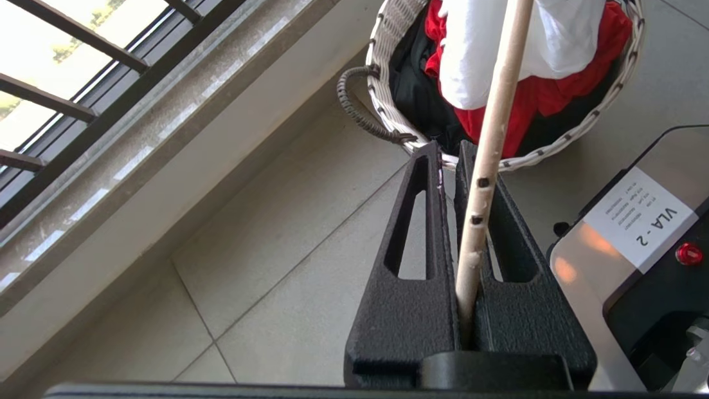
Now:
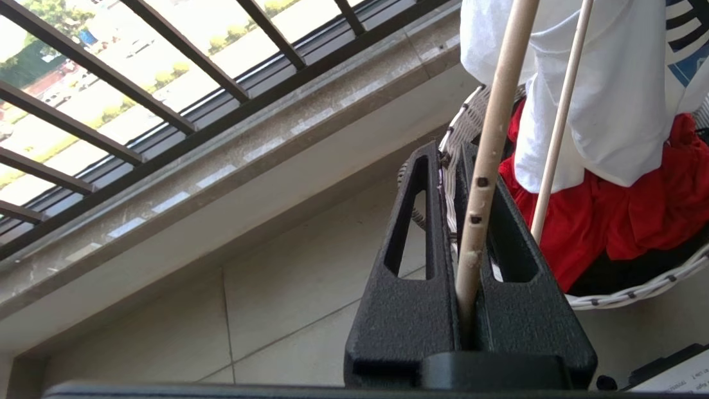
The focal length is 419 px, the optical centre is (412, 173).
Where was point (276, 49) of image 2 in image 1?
[164, 6]
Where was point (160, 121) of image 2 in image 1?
[52, 114]
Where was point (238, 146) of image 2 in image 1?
[152, 121]
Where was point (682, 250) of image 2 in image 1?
[599, 90]
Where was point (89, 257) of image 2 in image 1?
[15, 285]
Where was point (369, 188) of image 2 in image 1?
[301, 135]
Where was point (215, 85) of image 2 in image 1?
[106, 59]
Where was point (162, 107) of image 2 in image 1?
[51, 97]
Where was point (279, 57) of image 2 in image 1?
[169, 14]
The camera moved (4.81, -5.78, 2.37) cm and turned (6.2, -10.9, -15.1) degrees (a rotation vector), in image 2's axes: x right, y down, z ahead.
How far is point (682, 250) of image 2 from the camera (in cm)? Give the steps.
Same point in image 1: (599, 90)
Lens distortion: small
Without the rotation = (599, 90) rotated by (-6.2, 10.9, 15.1) degrees = (713, 197)
Parallax in y = 197 - 250 = -53 px
Pixels from centre = 197 - 173 = 24 px
Depth = (focal length * move down - pixels from centre * move ahead) / parallax = (419 * (-5.78) - 24 * 2.37) / (-53) = (-2421.82 - 56.88) / (-53) = -2478.7 / (-53) = 46.8 cm
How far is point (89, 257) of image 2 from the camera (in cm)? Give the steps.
Same point in image 1: (15, 285)
Lens distortion: small
Without the rotation = (15, 285) rotated by (-6.2, 10.9, 15.1) degrees = (120, 229)
Parallax in x = 120 - 89 = 31 px
Pixels from centre = 120 - 412 = -292 px
Depth = (focal length * move right - pixels from centre * move ahead) / parallax = (419 * 4.81 - (-292) * 2.37) / 31 = (2015.39 - (-692.04)) / 31 = 2707.43 / 31 = 87.3 cm
